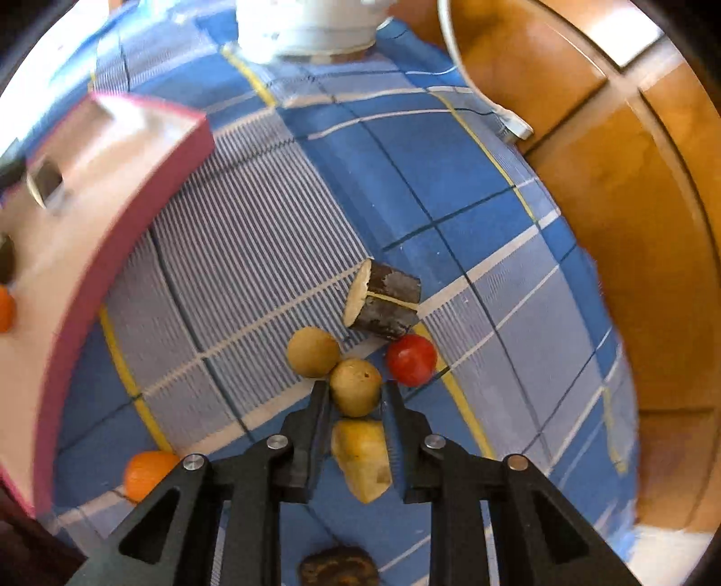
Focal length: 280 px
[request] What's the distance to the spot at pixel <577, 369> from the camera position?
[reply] About 183 mm.
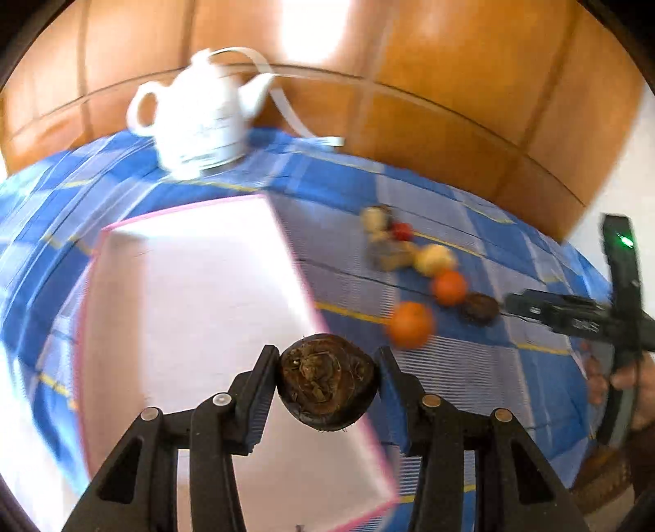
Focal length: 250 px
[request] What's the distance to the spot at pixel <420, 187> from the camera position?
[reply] About 433 mm.
